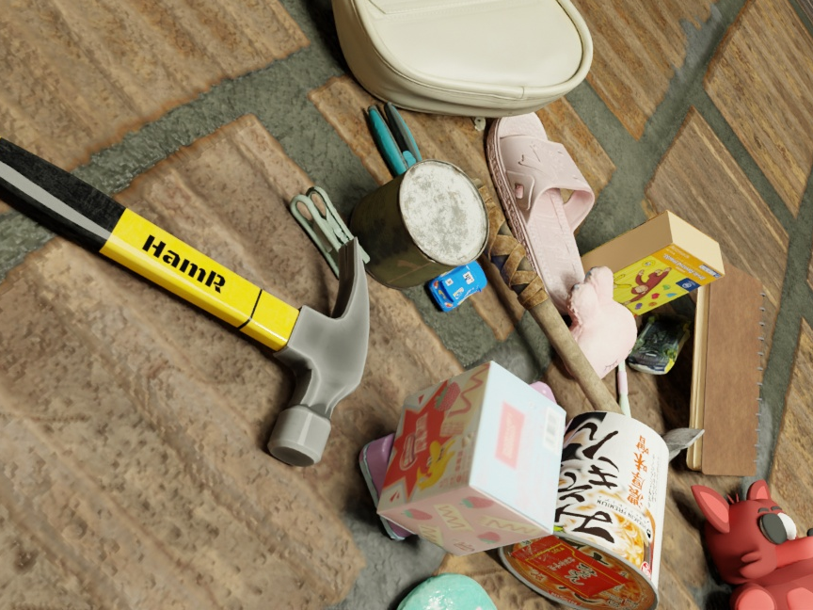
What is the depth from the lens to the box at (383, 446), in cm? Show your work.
Edge pixels: (382, 530), (543, 382)
Real size across the line of sight ≈ 17.4 cm
Size in pixels = sqrt((543 - 382)^2 + (530 - 382)^2) = 219 px
Focal length ≈ 860 px
Depth = focal length * real size / size in pixels = 860 * 17.4 / 219 = 68.3 cm
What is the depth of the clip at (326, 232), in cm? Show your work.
Edge pixels: (289, 202), (339, 272)
Real size across the line of sight ≈ 6.8 cm
Size in pixels = sqrt((339 - 289)^2 + (272 - 202)^2) = 86 px
Depth = focal length * real size / size in pixels = 860 * 6.8 / 86 = 68.0 cm
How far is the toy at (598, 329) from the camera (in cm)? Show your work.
Edge pixels: (581, 281), (621, 362)
Real size across the line of sight ≈ 8.8 cm
Size in pixels = sqrt((621 - 581)^2 + (362 - 281)^2) = 90 px
Depth = focal length * real size / size in pixels = 860 * 8.8 / 90 = 84.1 cm
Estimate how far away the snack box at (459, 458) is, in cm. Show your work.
Edge pixels: (475, 366), (475, 552)
Real size across the line of sight ≈ 12.6 cm
Size in pixels = 552 - 366 = 186 px
Depth = focal length * real size / size in pixels = 860 * 12.6 / 186 = 58.3 cm
